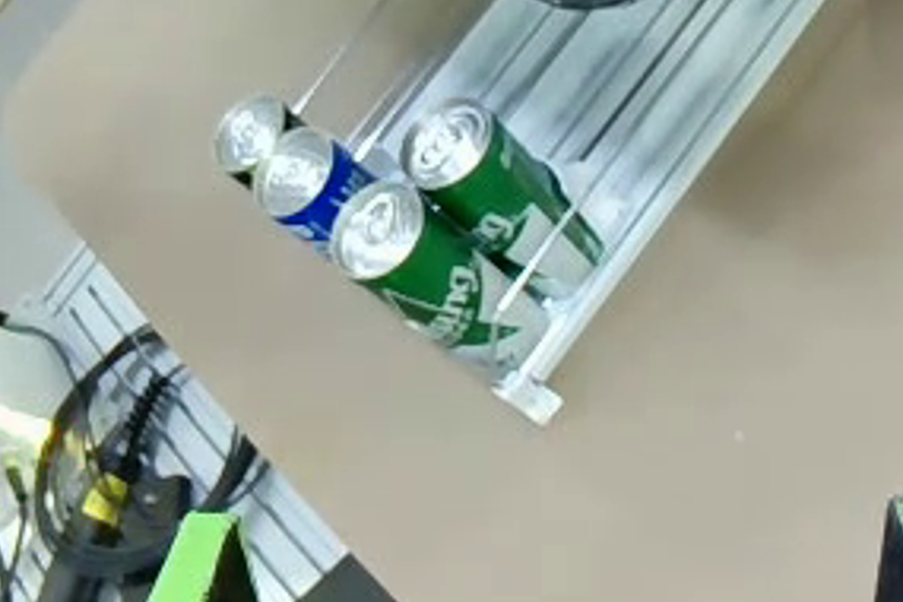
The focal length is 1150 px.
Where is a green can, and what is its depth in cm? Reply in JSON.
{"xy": [461, 153], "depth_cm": 53.0}
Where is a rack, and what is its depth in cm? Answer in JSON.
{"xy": [632, 93], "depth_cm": 68.9}
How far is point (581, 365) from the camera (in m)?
0.62
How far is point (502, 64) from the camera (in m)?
0.74
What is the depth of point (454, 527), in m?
0.60
